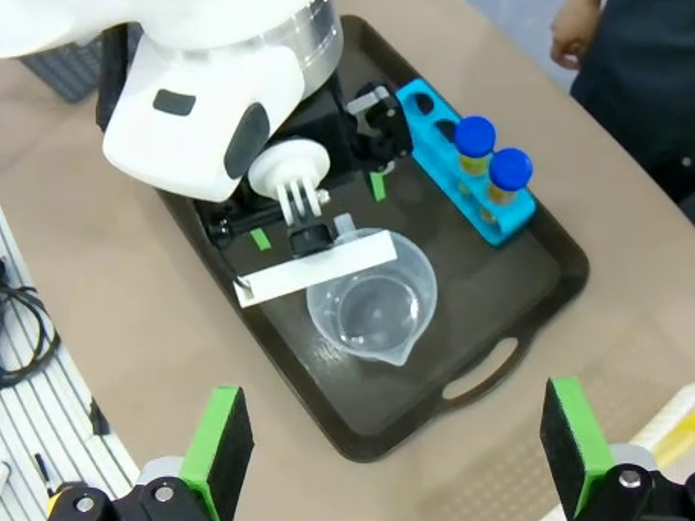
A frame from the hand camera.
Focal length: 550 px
How much further away from here is the spot at (586, 123) than the spot at (485, 192)?
7.5 cm
What's the distance from my viewpoint to the spot at (203, 64)?
20.7 cm
The spot at (230, 336) is how far from the camera?
52.3 cm
Estimate, in the real 3D scene, the distance from the spot at (485, 192) to the spot at (557, 110).
16.9 cm
Say the depth of the spot at (557, 110).
55.1 cm
What's the camera's distance to the spot at (320, 444)?
49.0 cm
